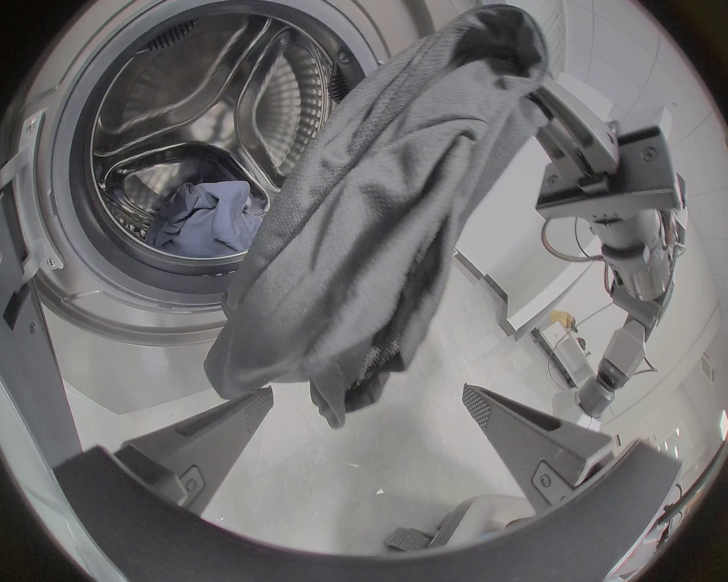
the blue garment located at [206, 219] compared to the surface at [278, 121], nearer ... The blue garment located at [206, 219].
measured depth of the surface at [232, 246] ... 29.0 cm.
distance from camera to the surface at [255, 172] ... 37.2 cm.
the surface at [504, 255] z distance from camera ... 203.5 cm.
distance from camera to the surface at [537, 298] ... 131.5 cm.
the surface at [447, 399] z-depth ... 69.9 cm.
